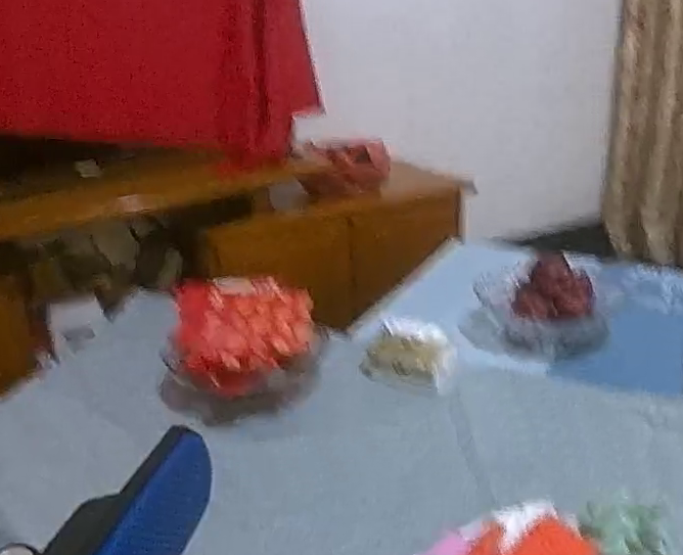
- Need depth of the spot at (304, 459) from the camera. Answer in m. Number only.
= 0.82
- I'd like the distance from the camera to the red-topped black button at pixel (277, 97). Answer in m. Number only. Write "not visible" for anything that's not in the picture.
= not visible
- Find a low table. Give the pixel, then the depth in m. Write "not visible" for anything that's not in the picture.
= (303, 538), 0.68 m
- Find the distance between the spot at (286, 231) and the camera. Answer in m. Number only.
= 1.65
